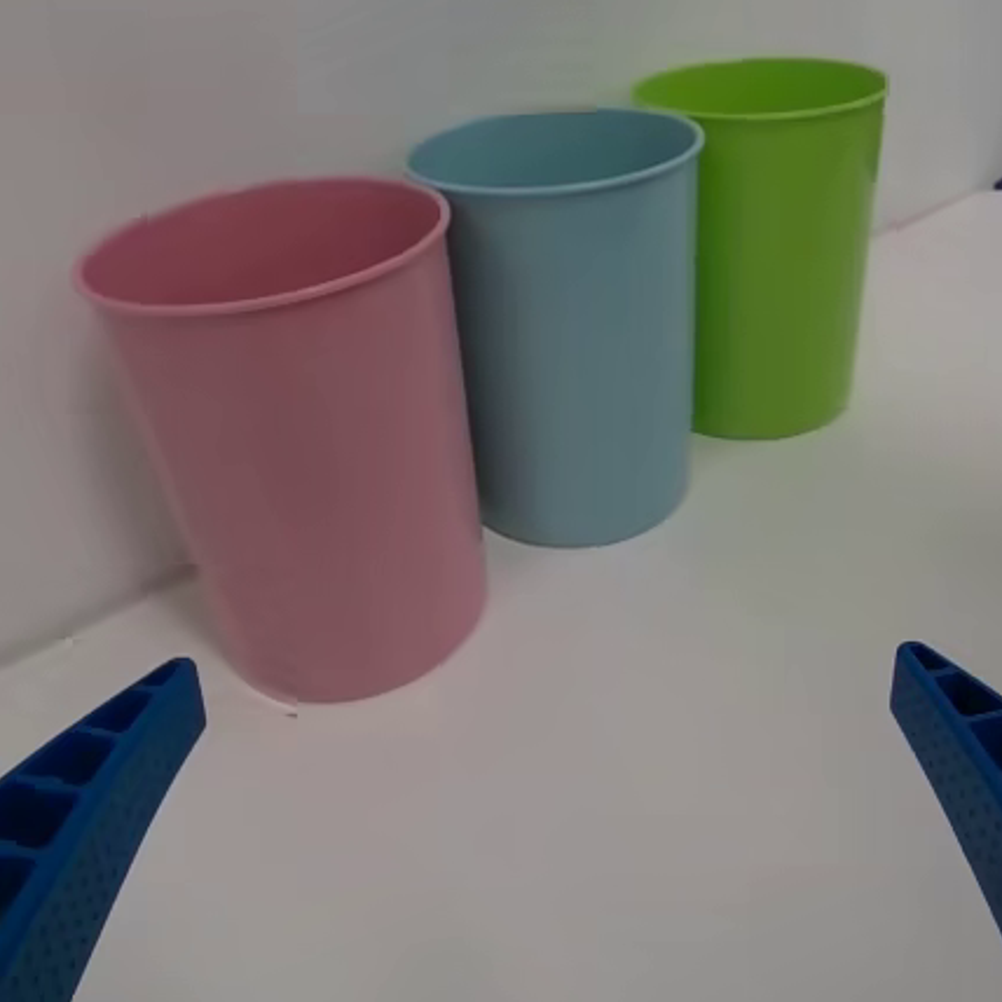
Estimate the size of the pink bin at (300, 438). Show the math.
Physical size ≈ 26.6 cm
Opposite edges: (257, 186), (312, 701)
Size in the image = √((312 − 257)² + (701 − 186)²) = 518 px
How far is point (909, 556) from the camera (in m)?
0.523
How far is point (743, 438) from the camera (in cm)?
63.6
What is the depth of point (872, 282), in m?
0.838
